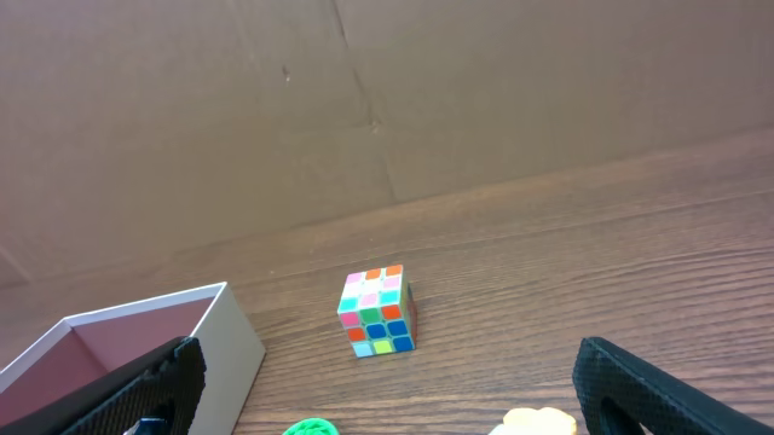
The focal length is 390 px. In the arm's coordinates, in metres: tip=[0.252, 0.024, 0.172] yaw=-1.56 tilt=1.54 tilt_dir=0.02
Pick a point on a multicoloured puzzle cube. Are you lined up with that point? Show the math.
Multicoloured puzzle cube: pixel (377, 309)
Going straight down, the gripper lands: below the picture
Offset right in the picture ≈ -0.045 m
Offset up in the picture ≈ 0.192 m
Picture right, in the arm's axes = (cos(yaw), sin(yaw)) = (cos(-1.56), sin(-1.56)) = (0.011, -1.000)
Picture up, in the arm's axes = (-sin(yaw), cos(yaw)) = (1.000, 0.011)
Move = offset right · picture right + offset up · picture up = -0.045 · (0.011, -1.000) + 0.192 · (1.000, 0.011) = (0.192, 0.047) m
New position = tip + move = (0.252, 0.024) + (0.192, 0.047) = (0.444, 0.071) m
Length of the move = √(0.192² + 0.047²) = 0.198 m
Lined up (within 0.02 m)? 0.198 ≥ 0.02, so no
